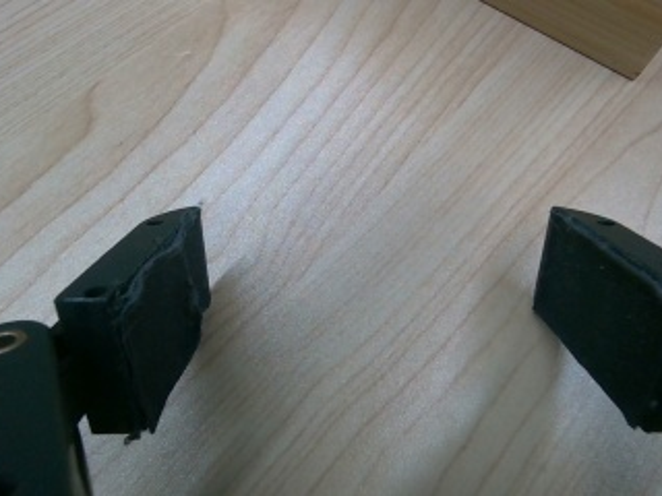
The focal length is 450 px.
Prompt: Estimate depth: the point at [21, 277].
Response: About 10.6 centimeters

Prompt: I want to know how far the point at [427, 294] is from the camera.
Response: About 10.2 centimeters

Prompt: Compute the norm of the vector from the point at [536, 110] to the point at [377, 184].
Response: About 5.2 centimeters

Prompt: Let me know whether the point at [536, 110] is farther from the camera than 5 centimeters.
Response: Yes

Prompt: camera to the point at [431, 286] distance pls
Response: About 10.3 centimeters

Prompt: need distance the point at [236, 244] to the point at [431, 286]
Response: About 4.7 centimeters

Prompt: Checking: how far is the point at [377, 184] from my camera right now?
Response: About 11.5 centimeters

